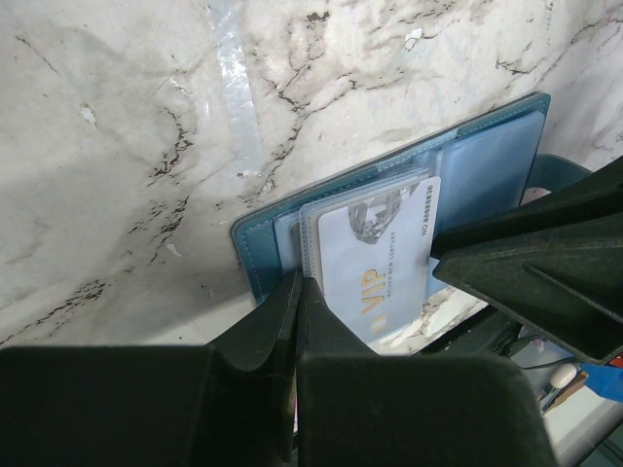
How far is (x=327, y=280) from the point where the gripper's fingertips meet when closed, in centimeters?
1.2

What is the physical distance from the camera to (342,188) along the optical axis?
0.138 m

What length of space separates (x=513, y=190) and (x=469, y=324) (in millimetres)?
153

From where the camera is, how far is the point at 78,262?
0.105m

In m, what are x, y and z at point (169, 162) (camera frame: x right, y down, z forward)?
(-0.039, -0.020, 0.103)

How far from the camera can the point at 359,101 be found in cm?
12.6

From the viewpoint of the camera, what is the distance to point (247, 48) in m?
0.098

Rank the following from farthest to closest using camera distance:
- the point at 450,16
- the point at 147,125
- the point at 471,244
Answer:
1. the point at 471,244
2. the point at 450,16
3. the point at 147,125

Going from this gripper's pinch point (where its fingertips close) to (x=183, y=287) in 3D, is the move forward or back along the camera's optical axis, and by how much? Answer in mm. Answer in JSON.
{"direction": "back", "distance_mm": 20}

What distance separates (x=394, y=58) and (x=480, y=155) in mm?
69

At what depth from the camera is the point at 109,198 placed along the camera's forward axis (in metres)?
0.100

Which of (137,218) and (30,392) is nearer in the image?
(30,392)

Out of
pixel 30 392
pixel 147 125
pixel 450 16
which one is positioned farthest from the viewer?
pixel 450 16

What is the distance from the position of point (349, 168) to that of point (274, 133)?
0.036 meters

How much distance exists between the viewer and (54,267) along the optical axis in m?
0.102

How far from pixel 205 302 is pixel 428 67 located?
116 millimetres

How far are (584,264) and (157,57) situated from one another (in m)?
0.167

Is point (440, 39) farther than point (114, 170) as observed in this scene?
Yes

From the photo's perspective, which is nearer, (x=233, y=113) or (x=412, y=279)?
(x=233, y=113)

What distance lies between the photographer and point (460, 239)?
176 millimetres

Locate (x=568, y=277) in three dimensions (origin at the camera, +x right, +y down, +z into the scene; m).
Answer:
(0.106, 0.016, 0.157)

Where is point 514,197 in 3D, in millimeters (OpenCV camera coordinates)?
(106, -22, 201)

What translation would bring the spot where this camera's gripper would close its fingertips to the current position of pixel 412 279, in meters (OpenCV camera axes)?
(0.053, 0.001, 0.032)

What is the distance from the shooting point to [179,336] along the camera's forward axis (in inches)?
5.55

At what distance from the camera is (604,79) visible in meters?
0.203

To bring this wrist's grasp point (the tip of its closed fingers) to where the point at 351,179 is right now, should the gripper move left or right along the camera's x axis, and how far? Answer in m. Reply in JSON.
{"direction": "right", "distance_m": 0.020}

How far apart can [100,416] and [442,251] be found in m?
0.169
